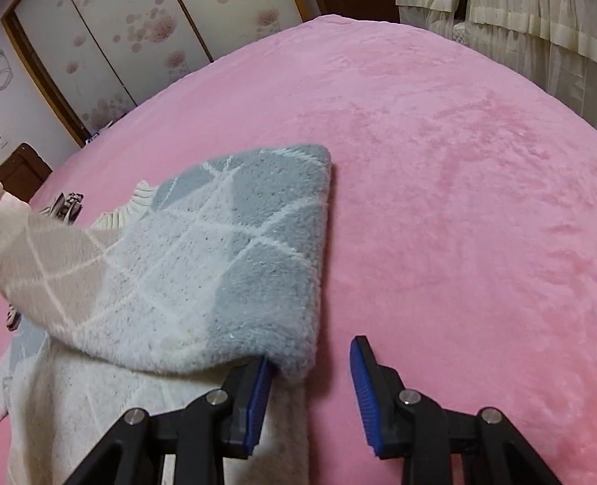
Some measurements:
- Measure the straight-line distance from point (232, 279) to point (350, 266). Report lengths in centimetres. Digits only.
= 6.2
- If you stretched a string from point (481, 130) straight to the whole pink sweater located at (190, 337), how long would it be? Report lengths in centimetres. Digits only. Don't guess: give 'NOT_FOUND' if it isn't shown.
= NOT_FOUND
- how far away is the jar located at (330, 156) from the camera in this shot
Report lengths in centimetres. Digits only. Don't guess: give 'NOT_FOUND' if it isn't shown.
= NOT_FOUND
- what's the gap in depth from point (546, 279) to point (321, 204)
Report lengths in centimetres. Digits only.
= 6.6
